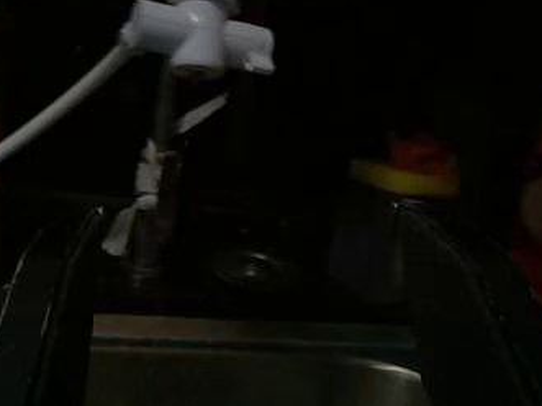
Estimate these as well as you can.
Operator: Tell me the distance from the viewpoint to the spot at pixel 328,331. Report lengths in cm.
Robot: 56.5 centimetres
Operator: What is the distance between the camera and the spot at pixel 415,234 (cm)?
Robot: 10.3 centimetres
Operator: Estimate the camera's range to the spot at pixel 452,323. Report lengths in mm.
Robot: 90 millimetres
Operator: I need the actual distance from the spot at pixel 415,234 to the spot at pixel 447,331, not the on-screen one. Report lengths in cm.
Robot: 1.6 centimetres
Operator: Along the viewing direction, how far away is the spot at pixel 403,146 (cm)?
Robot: 58.8 centimetres
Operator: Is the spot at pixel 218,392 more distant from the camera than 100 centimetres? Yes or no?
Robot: no
